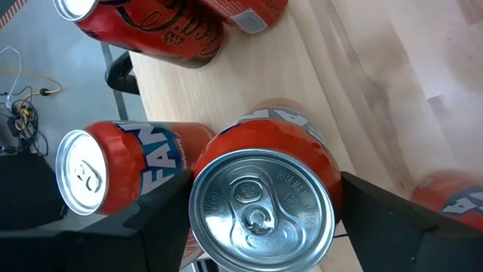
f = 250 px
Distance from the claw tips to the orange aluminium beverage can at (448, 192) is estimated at 5.1 inches.
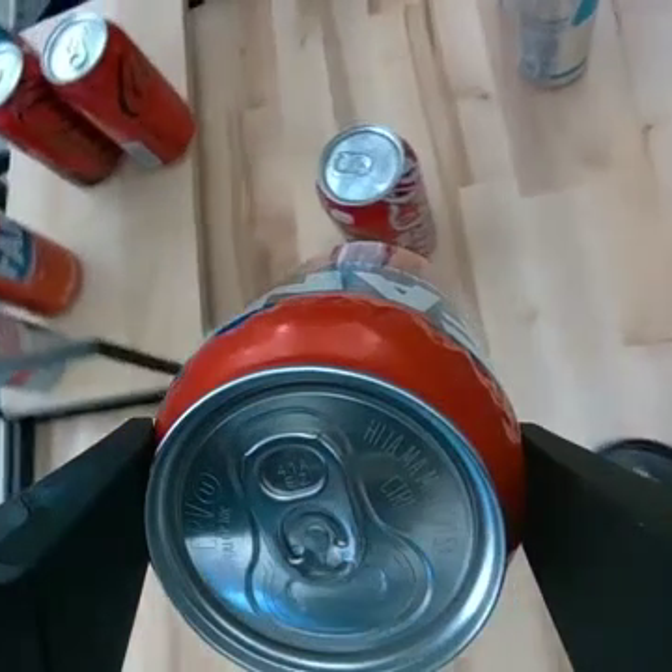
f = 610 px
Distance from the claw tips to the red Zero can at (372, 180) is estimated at 11.1 inches.
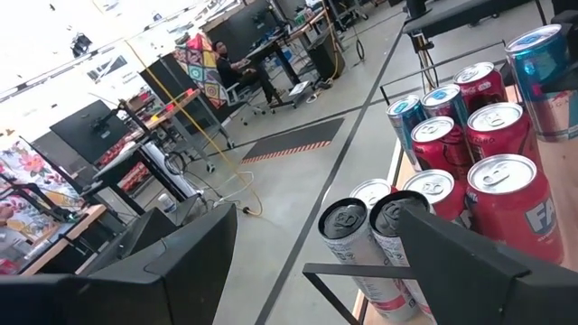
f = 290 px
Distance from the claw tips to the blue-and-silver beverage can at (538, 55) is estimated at 14.5 inches.
